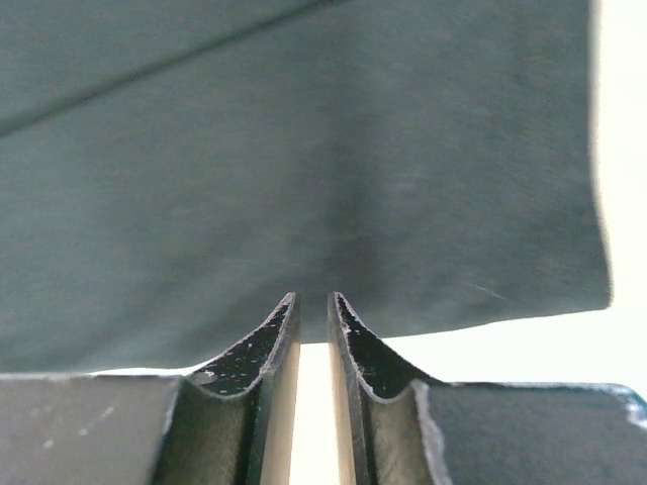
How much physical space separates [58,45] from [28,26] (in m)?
0.01

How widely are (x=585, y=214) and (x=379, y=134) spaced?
0.264ft

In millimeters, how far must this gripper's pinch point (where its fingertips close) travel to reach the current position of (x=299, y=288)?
24

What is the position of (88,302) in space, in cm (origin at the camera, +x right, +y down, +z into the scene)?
(-11.3, 2.7, 18.9)

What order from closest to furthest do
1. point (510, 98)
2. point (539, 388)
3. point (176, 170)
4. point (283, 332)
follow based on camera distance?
point (539, 388) → point (283, 332) → point (510, 98) → point (176, 170)

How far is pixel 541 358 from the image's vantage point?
17.3 cm

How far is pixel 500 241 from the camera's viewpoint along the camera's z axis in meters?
0.15

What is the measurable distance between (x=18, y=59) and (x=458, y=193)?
170mm

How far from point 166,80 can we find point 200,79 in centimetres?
1.3

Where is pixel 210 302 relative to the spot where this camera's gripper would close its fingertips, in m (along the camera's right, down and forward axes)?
(-0.048, 0.006, 0.032)

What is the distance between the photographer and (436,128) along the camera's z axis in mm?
137

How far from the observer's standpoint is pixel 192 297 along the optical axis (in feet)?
0.59

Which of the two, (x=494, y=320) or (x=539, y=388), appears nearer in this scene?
(x=539, y=388)

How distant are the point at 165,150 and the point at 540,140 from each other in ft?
0.45

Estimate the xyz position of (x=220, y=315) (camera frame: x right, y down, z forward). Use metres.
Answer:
(-0.047, 0.032, 0.183)

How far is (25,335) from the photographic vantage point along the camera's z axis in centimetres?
20.3

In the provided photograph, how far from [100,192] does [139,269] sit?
37 mm

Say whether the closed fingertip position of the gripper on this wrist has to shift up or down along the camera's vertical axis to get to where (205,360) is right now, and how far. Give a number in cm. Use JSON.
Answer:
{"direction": "down", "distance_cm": 3.7}

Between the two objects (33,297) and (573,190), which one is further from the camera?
(33,297)

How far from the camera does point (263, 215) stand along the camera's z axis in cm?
16.0

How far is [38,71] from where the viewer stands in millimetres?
146

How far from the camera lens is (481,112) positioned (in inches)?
5.21

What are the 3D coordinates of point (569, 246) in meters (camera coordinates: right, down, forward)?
(0.093, 0.000, 0.148)

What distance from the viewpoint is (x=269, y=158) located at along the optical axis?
0.15 m

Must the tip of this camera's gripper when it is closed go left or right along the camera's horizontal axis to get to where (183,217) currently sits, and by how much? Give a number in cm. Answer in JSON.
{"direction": "left", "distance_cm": 5.4}

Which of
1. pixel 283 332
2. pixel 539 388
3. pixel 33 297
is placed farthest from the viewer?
pixel 33 297

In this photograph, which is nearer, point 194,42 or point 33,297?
point 194,42
